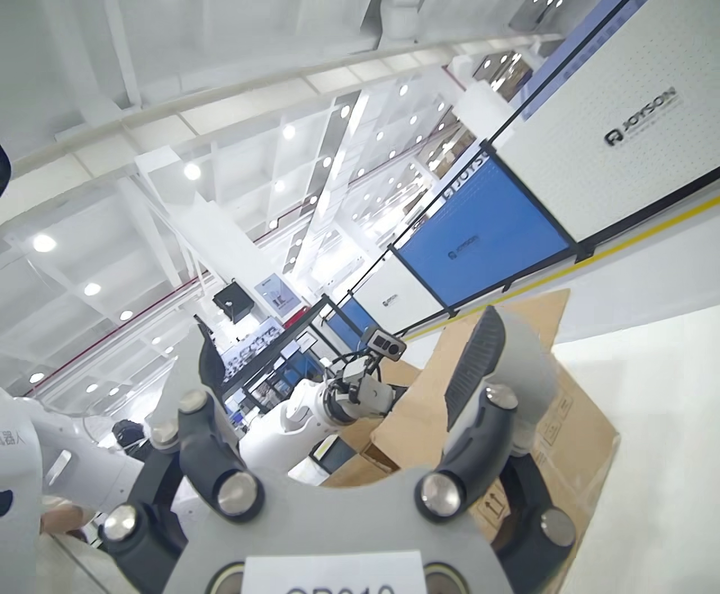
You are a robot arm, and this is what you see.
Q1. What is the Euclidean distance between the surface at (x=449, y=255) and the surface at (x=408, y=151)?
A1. Estimated: 423.7cm.

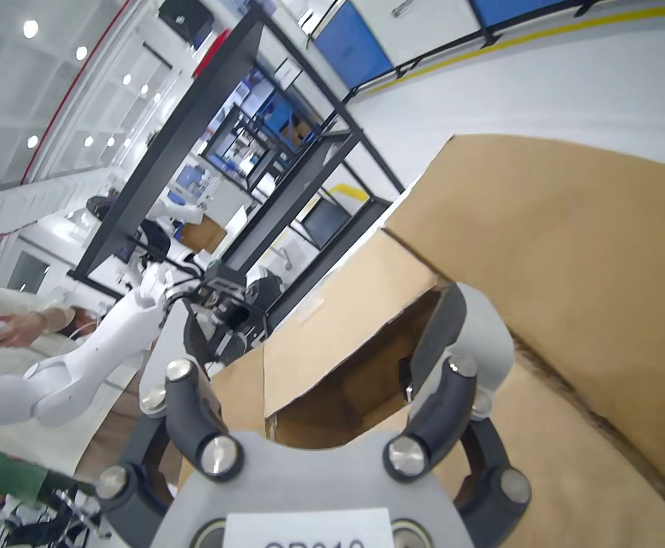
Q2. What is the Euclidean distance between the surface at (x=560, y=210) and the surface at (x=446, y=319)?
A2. Estimated: 13.9cm.

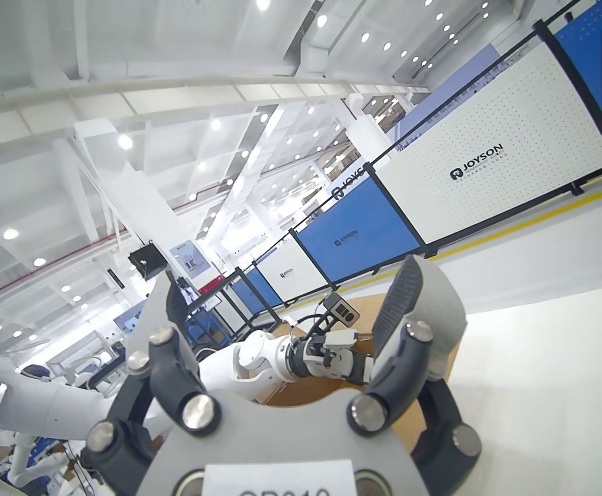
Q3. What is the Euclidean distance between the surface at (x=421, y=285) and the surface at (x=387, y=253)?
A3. Estimated: 286.9cm.

